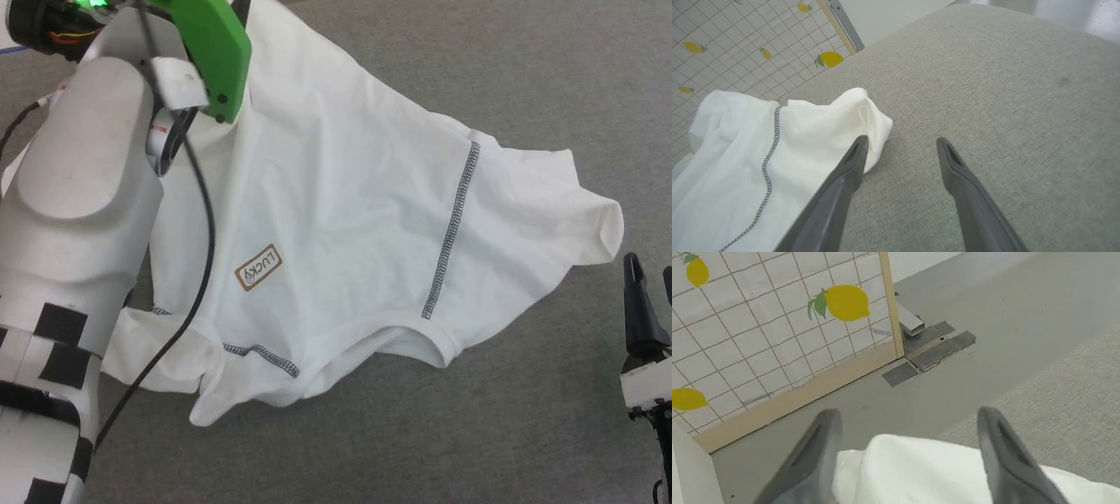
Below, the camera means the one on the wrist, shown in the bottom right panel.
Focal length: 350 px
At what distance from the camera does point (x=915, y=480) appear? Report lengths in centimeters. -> 22.1 centimeters.
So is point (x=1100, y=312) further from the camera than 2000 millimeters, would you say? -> No.
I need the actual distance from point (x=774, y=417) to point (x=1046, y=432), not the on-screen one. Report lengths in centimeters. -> 62.0 centimeters.
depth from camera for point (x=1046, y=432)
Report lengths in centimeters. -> 25.8 centimeters.
